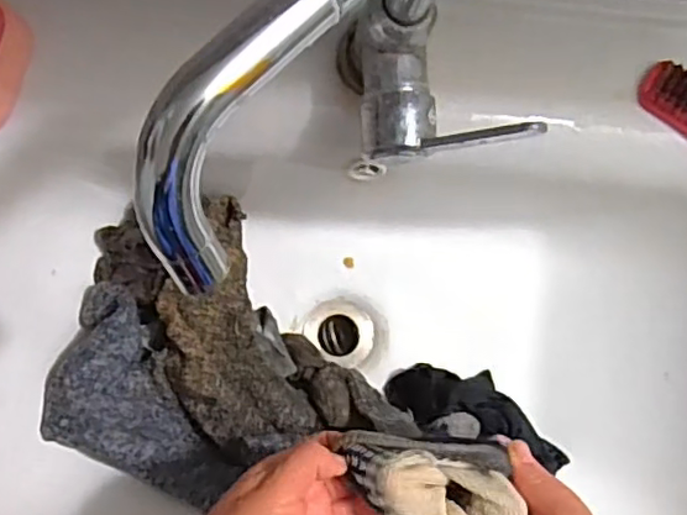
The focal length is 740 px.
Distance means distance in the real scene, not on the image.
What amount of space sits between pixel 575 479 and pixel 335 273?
25.1 cm

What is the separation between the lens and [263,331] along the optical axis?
0.565m

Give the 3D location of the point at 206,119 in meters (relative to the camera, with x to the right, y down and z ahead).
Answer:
(-0.048, -0.047, 0.257)

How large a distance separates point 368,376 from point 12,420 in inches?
10.79

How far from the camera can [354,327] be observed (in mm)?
615

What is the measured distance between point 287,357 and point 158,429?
4.28 inches

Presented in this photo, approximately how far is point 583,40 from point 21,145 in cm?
38.5

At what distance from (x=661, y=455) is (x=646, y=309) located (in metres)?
0.109

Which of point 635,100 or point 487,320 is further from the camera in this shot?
point 487,320

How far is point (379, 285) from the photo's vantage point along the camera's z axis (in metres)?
0.614

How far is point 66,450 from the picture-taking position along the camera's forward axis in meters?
0.522

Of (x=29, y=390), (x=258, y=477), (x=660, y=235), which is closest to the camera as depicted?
(x=258, y=477)

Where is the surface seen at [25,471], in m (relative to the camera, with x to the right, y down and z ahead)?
(-0.223, 0.150, 0.493)

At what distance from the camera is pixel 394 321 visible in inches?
24.26

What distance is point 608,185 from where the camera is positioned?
0.558 m

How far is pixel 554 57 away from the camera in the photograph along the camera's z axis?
0.522m

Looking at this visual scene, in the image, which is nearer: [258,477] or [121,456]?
[258,477]

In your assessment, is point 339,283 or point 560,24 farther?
point 339,283

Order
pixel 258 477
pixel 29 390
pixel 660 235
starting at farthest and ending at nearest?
pixel 660 235 > pixel 29 390 > pixel 258 477

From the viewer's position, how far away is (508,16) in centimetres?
52.1

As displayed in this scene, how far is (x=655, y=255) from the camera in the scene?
1.869ft

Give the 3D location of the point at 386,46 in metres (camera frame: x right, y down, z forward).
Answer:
(0.023, -0.118, 0.428)

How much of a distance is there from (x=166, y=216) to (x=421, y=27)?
216 mm
